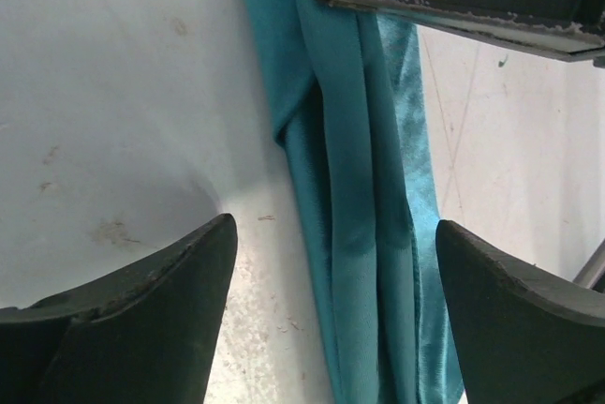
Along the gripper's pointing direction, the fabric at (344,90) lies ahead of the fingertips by 3 centimetres.
